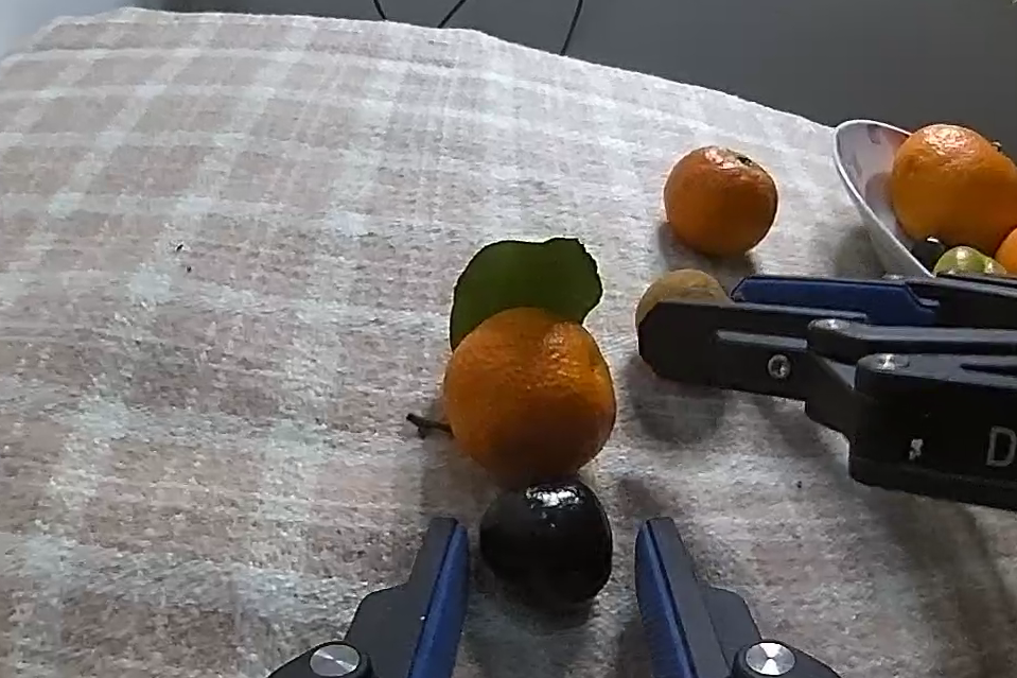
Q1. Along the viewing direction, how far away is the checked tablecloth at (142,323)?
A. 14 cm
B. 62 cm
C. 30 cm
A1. A. 14 cm

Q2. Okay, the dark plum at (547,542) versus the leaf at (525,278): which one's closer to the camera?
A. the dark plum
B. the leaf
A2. A. the dark plum

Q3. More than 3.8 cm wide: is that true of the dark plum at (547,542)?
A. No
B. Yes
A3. A. No

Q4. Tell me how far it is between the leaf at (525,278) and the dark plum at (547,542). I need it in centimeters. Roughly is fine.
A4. 6 cm

